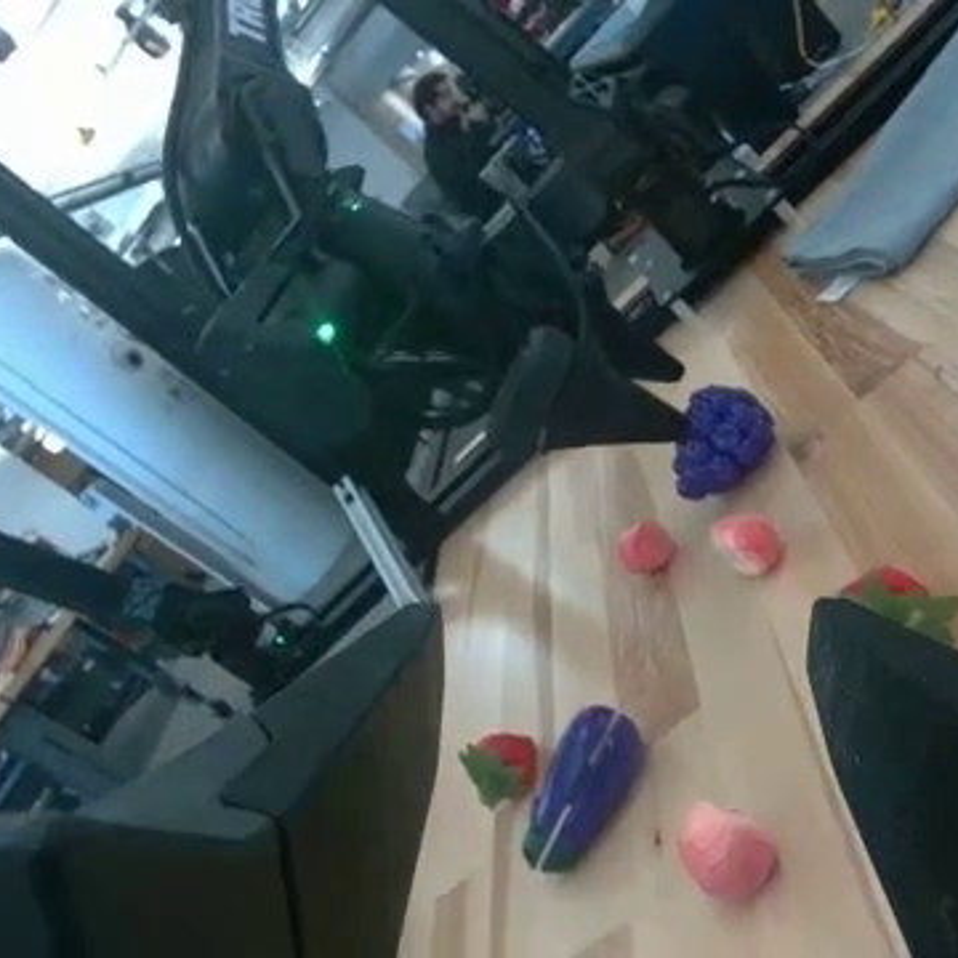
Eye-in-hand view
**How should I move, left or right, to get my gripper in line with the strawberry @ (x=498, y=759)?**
Left.

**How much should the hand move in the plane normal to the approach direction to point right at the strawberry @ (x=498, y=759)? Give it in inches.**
Left 1.4 in; down 8.8 in.

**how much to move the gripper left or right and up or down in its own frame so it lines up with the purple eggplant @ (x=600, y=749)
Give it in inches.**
Right 0.5 in; down 7.1 in.

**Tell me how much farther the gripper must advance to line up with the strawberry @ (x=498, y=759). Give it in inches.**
10.2 in.

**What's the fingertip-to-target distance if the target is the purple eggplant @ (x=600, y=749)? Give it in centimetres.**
28.0 cm.

